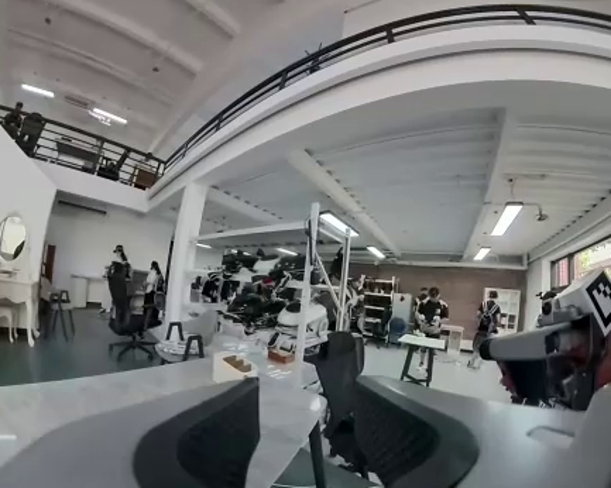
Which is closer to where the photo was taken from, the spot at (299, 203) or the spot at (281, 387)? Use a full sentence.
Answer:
For the spot at (299, 203) versus the spot at (281, 387), closer to the camera is the spot at (281, 387).
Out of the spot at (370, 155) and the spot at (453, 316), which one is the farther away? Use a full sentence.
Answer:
Of the two, the spot at (370, 155) and the spot at (453, 316), the farther is the spot at (453, 316).
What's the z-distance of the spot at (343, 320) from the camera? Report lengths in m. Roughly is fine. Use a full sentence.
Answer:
The distance between the camera and the spot at (343, 320) comes out to 1.8m.
